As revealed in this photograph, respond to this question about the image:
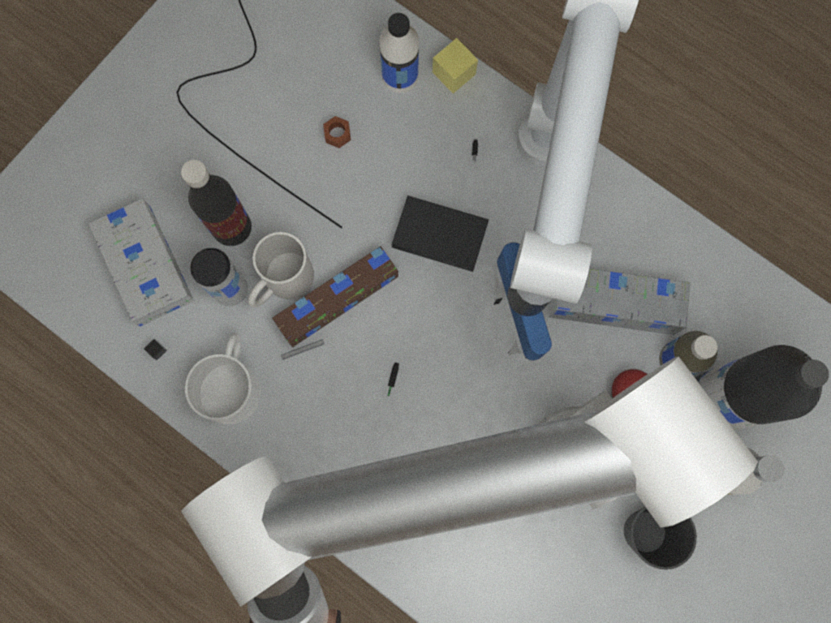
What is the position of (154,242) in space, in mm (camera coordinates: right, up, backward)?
(-372, 99, -1249)

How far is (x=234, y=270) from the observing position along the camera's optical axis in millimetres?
1173

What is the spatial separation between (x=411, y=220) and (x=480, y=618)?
1.854 feet

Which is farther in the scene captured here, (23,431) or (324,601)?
(23,431)

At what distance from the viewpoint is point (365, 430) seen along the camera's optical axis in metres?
1.238

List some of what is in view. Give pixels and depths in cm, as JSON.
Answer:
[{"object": "mug", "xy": [281, 266], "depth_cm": 128.0}]

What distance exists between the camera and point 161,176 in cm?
131.1

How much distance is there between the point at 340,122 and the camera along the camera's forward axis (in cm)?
130.7

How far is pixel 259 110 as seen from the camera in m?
1.332

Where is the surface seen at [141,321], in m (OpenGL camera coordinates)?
(-0.390, -0.014, -1.246)

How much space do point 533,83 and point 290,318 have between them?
1141 mm

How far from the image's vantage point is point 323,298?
4.049 feet

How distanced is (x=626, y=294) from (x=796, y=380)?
0.302m

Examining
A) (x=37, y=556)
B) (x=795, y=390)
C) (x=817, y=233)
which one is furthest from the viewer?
(x=817, y=233)

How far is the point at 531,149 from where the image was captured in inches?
50.59

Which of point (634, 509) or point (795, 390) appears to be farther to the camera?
point (634, 509)

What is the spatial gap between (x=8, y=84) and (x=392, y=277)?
53.44 inches

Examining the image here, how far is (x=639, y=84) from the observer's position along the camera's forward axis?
83.07 inches
